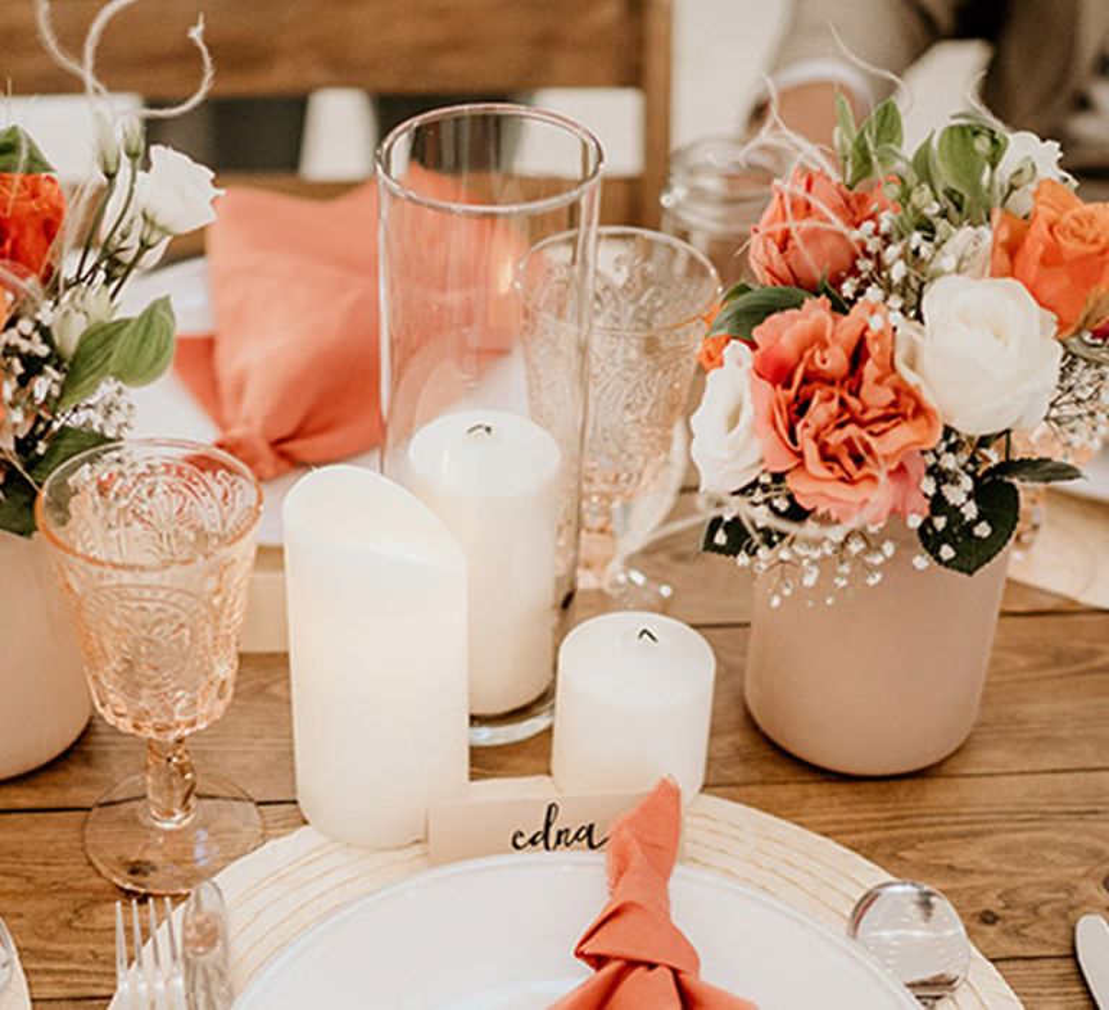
Is the orange linen napkin @ (332,319) more than 80 mm in width? Yes
Width of the clear glass cylinder vase @ (494,372) please. (Unit: millimetres) 77 mm
What distance is the white placemat @ (711,843) from the camera at in millimetres? 948 mm
How wide do my fingers need to spread to hold the large white pillar candle @ (373,657) in millimetres? 63 mm
The white placemat @ (711,843) — how long is it in millimetres? 362 mm
Distance of the orange linen napkin @ (332,319) from the lens in millimetres? 1161 mm
